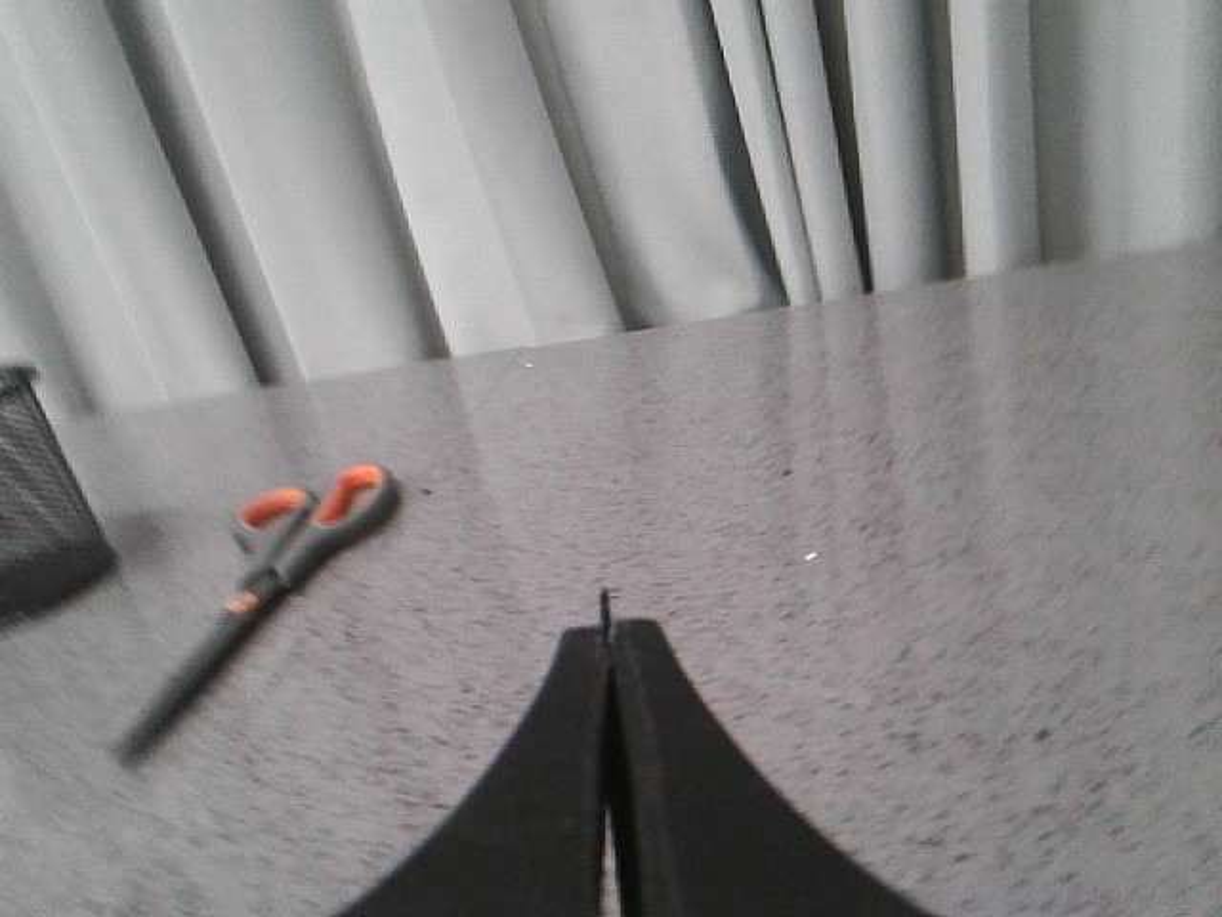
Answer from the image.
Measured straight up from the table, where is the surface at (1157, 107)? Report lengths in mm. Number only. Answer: 78
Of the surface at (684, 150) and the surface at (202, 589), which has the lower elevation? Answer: surface at (202, 589)
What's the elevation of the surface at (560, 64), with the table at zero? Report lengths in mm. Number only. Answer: 175
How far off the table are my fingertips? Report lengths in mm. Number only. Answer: 96
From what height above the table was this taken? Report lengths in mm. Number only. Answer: 168
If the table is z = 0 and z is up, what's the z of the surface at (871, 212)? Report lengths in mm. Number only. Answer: 45
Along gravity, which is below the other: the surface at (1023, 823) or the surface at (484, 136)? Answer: surface at (1023, 823)
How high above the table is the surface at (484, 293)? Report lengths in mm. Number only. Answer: 40
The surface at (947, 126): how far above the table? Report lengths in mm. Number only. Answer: 87
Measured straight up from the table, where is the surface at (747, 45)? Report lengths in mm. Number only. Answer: 160
